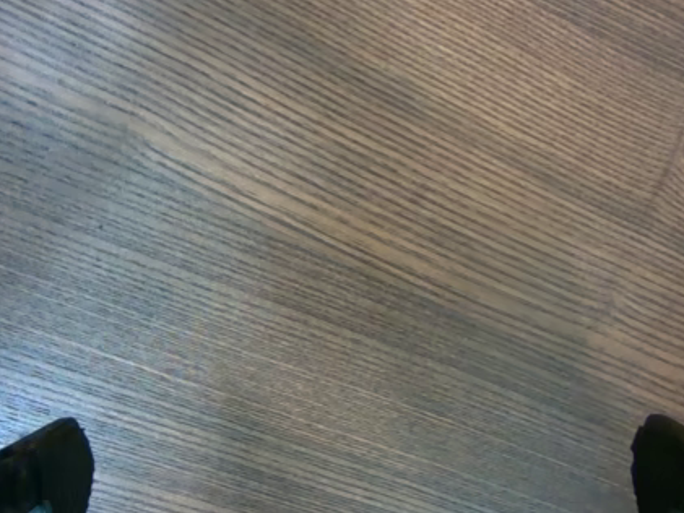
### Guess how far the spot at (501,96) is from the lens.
That's 17.0 centimeters.

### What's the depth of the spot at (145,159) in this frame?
Its depth is about 16.0 centimeters.

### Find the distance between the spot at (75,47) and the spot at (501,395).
Just about 17.0 centimeters.

